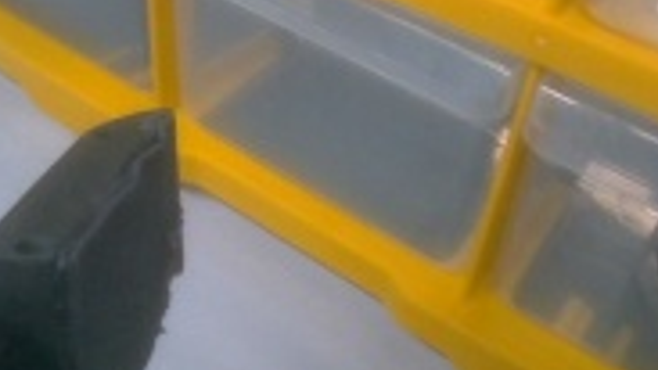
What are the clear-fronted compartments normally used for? Storing small items
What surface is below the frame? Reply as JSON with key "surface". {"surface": "plain, pale whitish surface"}
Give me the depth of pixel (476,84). Somewhere near 17.7 centimeters.
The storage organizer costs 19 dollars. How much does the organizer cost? The organizer costs 19 dollars.
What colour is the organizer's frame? Yellow
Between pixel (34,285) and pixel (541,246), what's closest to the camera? Going with pixel (34,285).
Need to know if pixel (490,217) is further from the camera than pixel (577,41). yes
